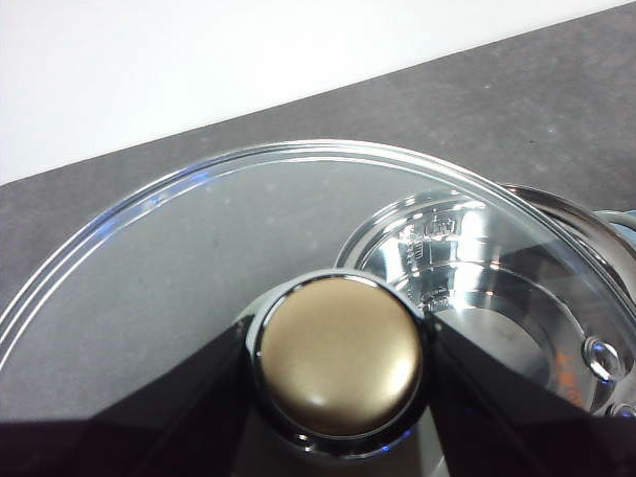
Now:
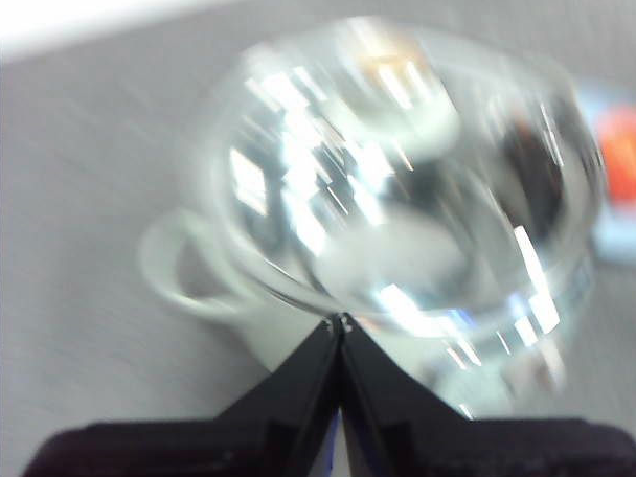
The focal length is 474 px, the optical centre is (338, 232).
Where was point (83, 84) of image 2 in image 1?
hidden
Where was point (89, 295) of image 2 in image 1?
hidden
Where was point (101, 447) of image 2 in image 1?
on the gripper
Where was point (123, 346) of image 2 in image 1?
hidden
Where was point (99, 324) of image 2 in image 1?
hidden
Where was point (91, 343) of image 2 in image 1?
hidden
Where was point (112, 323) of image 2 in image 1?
hidden
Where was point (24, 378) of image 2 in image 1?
hidden
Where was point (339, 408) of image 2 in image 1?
on the gripper
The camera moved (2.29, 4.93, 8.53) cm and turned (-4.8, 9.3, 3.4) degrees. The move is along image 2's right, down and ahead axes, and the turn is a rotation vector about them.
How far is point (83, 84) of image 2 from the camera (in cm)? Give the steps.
Match in image 1: hidden, so can't triangulate
Estimated depth ≈ 59.2 cm
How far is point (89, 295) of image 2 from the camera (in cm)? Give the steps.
Match in image 1: hidden, so can't triangulate
Estimated depth ≈ 39.4 cm
